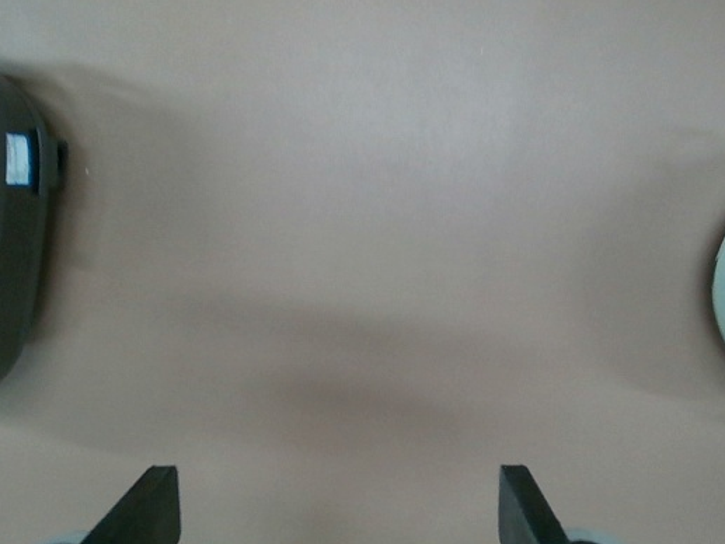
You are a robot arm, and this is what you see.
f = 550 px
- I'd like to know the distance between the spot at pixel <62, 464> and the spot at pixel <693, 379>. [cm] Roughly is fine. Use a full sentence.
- Measured point to point, the spot at pixel <62, 464> and the spot at pixel <693, 379> are 72 centimeters apart.
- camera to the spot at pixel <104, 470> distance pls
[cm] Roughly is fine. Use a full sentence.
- The spot at pixel <104, 470> appears at a camera distance of 64 centimeters.
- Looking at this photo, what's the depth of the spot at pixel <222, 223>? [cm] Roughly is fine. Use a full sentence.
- Seen from the camera, the spot at pixel <222, 223> lies at a depth of 58 centimeters.
